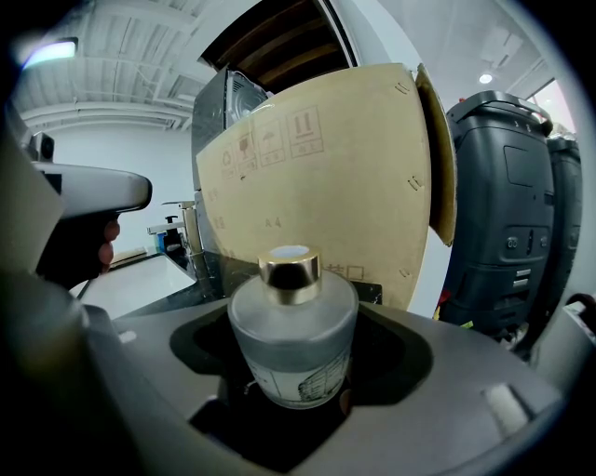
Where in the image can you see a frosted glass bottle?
(291, 324)

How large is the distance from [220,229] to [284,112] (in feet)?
1.033

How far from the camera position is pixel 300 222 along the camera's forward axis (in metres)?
0.230

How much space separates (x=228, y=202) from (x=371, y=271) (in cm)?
31.9

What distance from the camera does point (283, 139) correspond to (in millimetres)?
192

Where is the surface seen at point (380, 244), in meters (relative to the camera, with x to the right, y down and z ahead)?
(0.117, 0.014, 0.186)

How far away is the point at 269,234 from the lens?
271 millimetres

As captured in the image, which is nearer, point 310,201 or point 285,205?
point 310,201

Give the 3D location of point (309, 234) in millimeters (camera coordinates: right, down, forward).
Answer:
(18, 1, 230)

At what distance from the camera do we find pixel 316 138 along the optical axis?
0.567 feet

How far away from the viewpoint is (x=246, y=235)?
1.003 feet

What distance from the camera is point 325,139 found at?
168 millimetres

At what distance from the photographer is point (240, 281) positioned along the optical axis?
0.229m

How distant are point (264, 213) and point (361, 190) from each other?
0.172 metres

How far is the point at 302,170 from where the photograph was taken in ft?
0.650

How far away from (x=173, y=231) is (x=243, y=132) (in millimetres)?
483

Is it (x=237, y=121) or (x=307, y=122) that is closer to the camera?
(x=307, y=122)

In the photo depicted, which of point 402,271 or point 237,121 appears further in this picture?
point 237,121
